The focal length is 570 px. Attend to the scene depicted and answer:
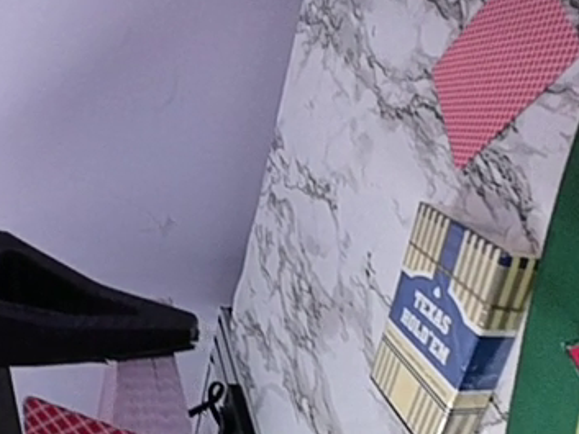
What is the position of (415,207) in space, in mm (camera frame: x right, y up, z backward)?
(65, 6, -288)

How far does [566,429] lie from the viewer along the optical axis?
166 millimetres

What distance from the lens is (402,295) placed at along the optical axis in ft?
0.82

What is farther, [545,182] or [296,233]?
[296,233]

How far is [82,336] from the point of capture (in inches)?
4.79

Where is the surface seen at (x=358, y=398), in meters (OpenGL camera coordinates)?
(0.041, -0.105, -0.316)

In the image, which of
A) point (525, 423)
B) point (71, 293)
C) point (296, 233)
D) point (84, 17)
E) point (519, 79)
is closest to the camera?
point (71, 293)

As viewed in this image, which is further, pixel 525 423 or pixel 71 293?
pixel 525 423

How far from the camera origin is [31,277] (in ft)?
0.50

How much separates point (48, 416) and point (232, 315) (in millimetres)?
526

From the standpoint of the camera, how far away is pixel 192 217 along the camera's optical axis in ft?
2.00

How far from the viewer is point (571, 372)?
6.70 inches

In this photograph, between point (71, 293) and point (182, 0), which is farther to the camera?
point (182, 0)

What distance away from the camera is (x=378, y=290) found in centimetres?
31.5

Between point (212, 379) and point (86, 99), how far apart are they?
0.36 meters

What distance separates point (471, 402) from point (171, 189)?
443 millimetres

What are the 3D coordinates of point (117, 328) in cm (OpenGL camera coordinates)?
(-4.0, -2.6, -12.6)

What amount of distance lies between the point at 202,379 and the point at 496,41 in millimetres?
601

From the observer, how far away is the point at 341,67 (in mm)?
402

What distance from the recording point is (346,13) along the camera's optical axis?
1.310ft

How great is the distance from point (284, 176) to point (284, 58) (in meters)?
0.14

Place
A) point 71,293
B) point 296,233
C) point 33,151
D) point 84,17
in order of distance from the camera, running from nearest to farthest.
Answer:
point 71,293, point 296,233, point 84,17, point 33,151

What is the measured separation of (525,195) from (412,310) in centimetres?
7.0
